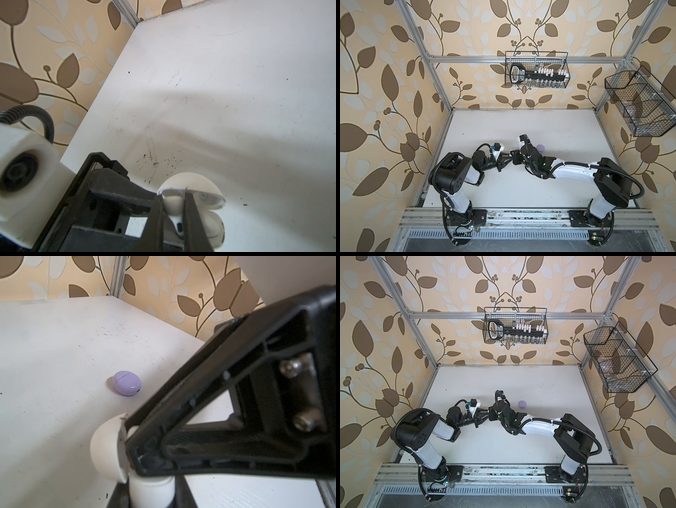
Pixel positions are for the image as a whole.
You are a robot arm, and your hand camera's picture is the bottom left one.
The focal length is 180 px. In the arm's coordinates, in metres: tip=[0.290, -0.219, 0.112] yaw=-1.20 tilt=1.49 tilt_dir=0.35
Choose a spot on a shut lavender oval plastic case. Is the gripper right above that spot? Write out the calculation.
Shut lavender oval plastic case: pixel (127, 383)
Spot straight below the gripper: (151, 485)
Gap right in the picture ≈ -0.019 m
Gap up in the picture ≈ 0.199 m
Picture right, in the arm's axes = (cos(yaw), sin(yaw)) = (cos(-1.20), sin(-1.20)) = (0.362, -0.932)
Picture up, in the arm's axes = (-sin(yaw), cos(yaw)) = (0.932, 0.362)
Move = gap right × picture right + gap up × picture up = -0.019 × (0.362, -0.932) + 0.199 × (0.932, 0.362) = (0.179, 0.090) m
New position = tip + move = (0.290, -0.219) + (0.179, 0.090) = (0.469, -0.129) m
Distance to move = √(0.179² + 0.090²) = 0.200 m
Lined up (within 0.02 m)? 0.200 ≥ 0.02, so no
